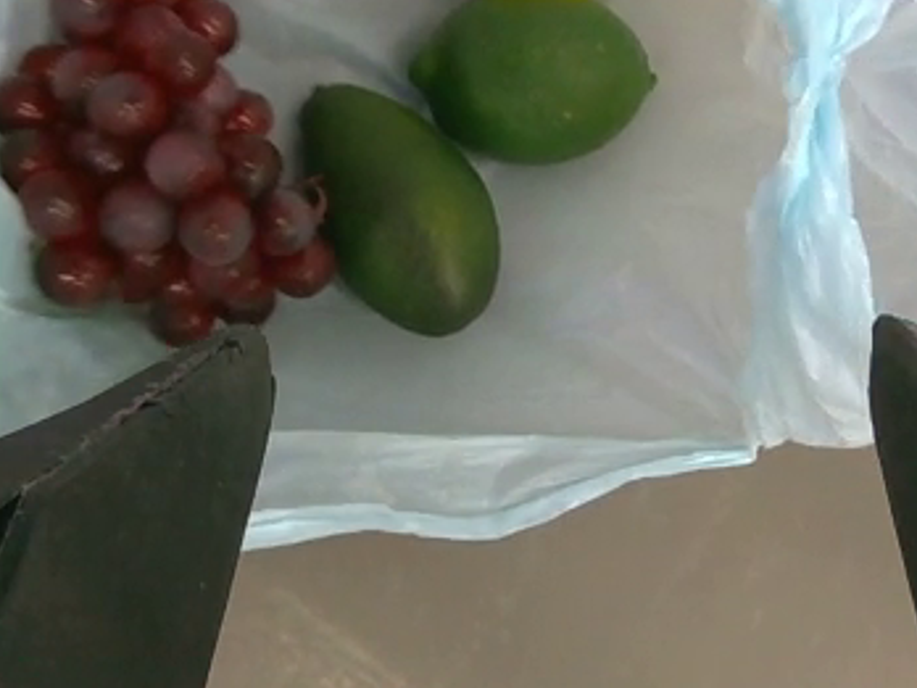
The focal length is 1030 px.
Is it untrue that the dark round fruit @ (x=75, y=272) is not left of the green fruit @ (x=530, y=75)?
Yes
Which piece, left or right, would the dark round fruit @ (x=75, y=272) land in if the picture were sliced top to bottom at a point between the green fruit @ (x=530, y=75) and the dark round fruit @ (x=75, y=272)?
Left
